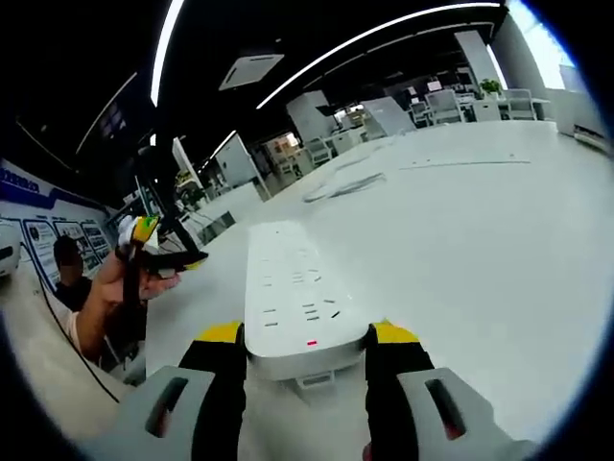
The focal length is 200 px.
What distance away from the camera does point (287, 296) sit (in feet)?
0.45

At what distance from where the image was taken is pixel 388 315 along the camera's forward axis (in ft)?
0.43

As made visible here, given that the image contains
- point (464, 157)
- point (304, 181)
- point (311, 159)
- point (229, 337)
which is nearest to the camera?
point (229, 337)

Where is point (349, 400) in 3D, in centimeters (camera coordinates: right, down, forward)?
(2.6, 9.8, 8.8)

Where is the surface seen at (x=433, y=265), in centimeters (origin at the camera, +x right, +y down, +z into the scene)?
(10.9, 2.7, 14.9)

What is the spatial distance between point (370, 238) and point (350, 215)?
8.4 centimetres

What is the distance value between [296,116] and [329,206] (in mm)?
6478

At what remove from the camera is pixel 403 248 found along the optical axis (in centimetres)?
18.7

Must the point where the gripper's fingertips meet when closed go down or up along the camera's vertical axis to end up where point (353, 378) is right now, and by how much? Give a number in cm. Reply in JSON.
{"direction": "down", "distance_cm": 3.5}

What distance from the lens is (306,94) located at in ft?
17.45

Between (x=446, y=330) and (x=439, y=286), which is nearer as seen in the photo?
(x=446, y=330)

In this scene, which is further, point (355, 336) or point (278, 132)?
point (278, 132)

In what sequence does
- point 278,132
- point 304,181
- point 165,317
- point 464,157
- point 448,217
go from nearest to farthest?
point 448,217
point 165,317
point 464,157
point 304,181
point 278,132

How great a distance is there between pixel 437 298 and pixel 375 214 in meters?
0.17

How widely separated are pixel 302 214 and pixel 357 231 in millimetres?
171

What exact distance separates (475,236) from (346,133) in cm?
357.6

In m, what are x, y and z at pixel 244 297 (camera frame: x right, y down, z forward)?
(-0.078, 0.079, 0.236)

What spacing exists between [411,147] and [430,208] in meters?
0.42

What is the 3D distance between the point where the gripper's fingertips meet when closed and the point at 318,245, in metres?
0.15

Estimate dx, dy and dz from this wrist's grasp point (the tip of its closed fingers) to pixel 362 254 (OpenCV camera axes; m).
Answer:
(0.048, -0.033, 0.082)

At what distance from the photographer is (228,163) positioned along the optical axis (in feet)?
8.59

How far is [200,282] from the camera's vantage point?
335 mm

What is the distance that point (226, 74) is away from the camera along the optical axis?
220.0 cm

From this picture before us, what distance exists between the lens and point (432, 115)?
2029 millimetres

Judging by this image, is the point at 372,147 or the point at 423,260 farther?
the point at 372,147

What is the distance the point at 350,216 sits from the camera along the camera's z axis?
30.3cm

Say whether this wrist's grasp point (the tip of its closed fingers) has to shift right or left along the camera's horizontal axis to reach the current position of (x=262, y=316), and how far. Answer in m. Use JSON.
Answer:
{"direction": "left", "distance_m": 0.038}
